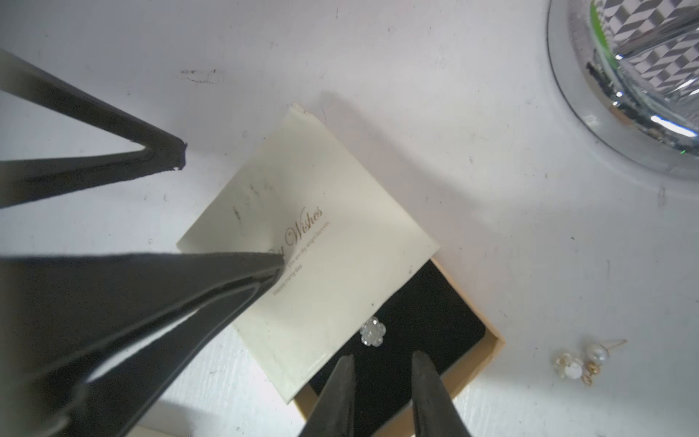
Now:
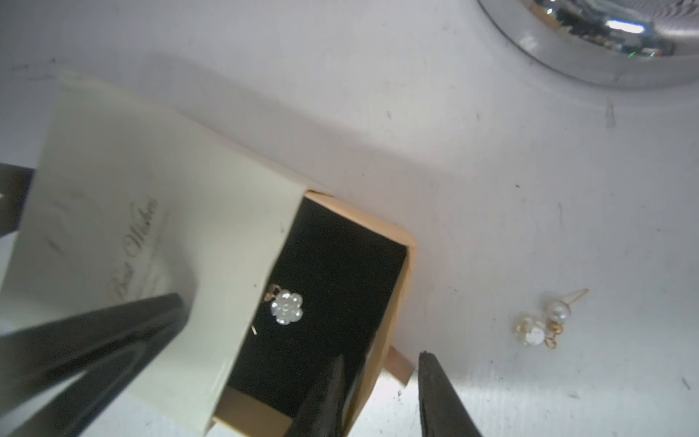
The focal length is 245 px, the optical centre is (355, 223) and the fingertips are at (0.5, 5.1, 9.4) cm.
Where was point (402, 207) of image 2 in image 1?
[469, 236]
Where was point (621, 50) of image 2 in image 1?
[674, 147]
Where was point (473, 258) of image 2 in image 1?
[525, 291]
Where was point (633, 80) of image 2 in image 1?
[685, 172]
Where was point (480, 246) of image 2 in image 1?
[532, 282]
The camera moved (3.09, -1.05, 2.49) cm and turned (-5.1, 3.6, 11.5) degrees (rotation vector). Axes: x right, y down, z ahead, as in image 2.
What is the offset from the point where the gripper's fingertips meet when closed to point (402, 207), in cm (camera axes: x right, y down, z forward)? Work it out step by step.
Match in image 1: (469, 236)
Lens distortion: small
Corrected for the turn = (469, 236) rotated by (5.1, -3.6, -11.5) degrees = (449, 193)
Disparity in x = 449 - 402 = 47 px
Pixels from centre = 449 - 355 = 94 px
Depth = (focal length * move right - pixels from centre * move ahead) / disparity = (245 * 3.09 - 94 * 2.49) / 47 = (757.05 - 234.06) / 47 = 522.99 / 47 = 11.1 cm
Right of the camera = (x - centre x) * depth / focal length = (402 - 355) * 11.1 / 245 = 2.1 cm
Down from the camera = (y - centre y) * depth / focal length = (207 - 223) * 11.1 / 245 = -0.7 cm
From the fingertips = (right, down, depth) - fingertips = (2.1, -0.7, 11.1) - (0.5, 5.1, 9.4) = (1.6, -5.8, 1.7) cm
If I closed now, would that point be between the fingertips? no
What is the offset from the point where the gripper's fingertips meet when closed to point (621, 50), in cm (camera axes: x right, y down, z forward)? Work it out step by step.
Match in image 1: (674, 147)
Lens distortion: small, but non-square pixels can throw off triangulation
Estimated depth ~ 8.4 cm
Right of the camera ~ 9.2 cm
Down from the camera ~ -5.6 cm
From the fingertips = (right, down, depth) - fingertips = (9.2, -5.6, 8.4) - (0.5, 5.1, 9.4) = (8.7, -10.7, -1.0) cm
If I closed now, would that point be between the fingertips? no
